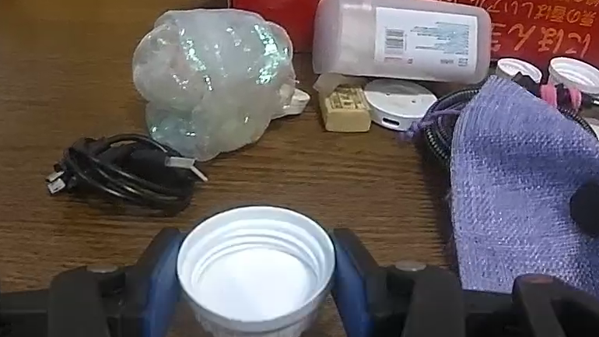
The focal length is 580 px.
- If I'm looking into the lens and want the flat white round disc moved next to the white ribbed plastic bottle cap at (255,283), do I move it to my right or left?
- Right
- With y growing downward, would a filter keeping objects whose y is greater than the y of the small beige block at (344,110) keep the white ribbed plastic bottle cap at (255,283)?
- Yes
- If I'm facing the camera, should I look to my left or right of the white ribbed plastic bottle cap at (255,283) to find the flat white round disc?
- Left
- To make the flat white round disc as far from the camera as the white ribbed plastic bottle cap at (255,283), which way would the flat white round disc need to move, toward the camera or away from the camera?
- Toward the camera
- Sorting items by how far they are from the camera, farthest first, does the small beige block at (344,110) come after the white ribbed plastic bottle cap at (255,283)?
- No
